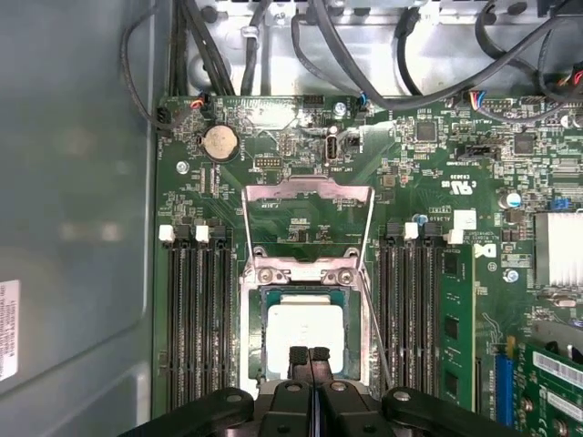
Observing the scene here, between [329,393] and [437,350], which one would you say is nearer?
[329,393]

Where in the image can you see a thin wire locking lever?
(375,332)

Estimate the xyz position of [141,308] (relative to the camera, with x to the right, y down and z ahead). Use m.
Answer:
(-0.084, 0.049, 0.205)

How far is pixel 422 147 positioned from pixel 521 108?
0.064 meters

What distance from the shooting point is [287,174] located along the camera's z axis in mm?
215

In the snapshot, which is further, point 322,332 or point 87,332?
point 322,332

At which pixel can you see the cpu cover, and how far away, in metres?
(309, 193), 0.216 metres

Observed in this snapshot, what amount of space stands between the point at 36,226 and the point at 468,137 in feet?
0.722

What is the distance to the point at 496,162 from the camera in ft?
0.701

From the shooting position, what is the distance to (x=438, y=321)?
0.674ft

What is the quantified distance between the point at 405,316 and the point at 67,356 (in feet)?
0.553

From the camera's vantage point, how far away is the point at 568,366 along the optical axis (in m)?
0.159

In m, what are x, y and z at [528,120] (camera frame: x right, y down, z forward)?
(0.135, -0.057, 0.201)

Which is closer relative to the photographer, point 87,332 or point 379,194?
point 87,332

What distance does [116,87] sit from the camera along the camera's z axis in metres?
0.173

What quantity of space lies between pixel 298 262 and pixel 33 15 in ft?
0.506

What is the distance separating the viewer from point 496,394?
207 millimetres

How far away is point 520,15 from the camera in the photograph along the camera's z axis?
233 millimetres

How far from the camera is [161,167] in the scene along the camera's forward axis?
0.716ft
